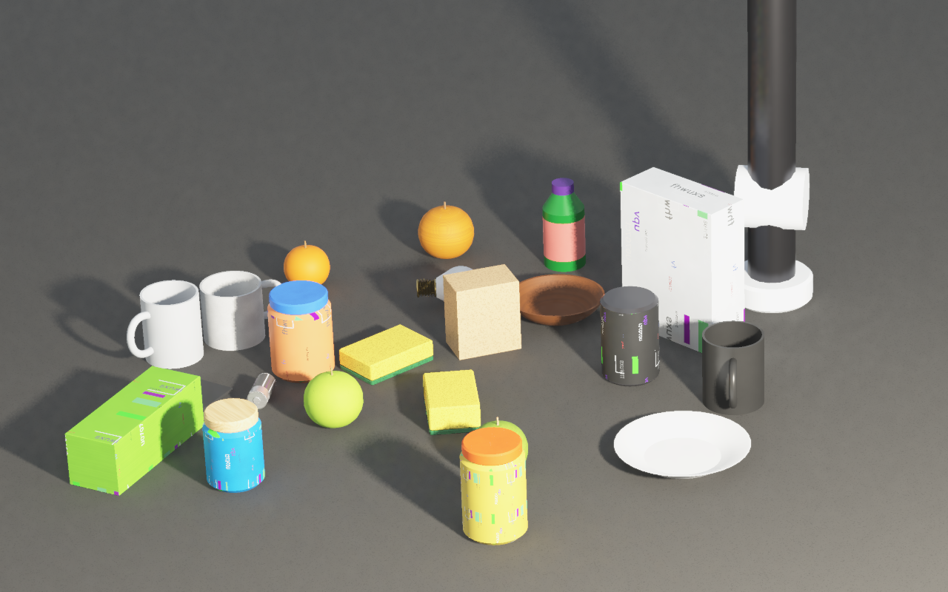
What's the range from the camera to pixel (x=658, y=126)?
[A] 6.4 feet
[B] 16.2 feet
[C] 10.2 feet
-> [B] 16.2 feet
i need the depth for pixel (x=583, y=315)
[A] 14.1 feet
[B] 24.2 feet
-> [A] 14.1 feet
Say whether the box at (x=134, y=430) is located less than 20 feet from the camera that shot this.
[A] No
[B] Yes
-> [B] Yes
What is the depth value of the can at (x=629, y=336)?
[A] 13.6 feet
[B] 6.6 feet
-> [A] 13.6 feet
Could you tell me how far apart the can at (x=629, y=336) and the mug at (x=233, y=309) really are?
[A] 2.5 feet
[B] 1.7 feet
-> [B] 1.7 feet
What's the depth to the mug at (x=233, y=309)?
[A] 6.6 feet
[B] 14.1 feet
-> [B] 14.1 feet
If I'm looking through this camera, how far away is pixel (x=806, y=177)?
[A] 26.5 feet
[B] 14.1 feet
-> [B] 14.1 feet
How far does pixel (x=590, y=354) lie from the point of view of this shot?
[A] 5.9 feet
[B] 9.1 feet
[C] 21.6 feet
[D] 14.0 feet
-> [D] 14.0 feet
